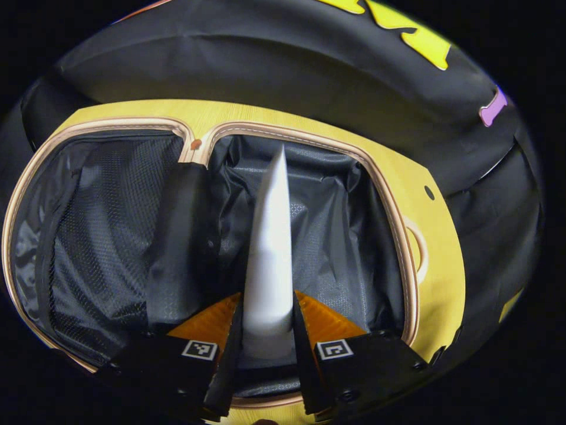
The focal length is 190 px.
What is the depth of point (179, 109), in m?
0.260
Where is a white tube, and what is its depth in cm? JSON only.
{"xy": [268, 293], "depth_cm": 11.3}
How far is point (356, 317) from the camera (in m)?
0.172
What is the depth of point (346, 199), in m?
0.253
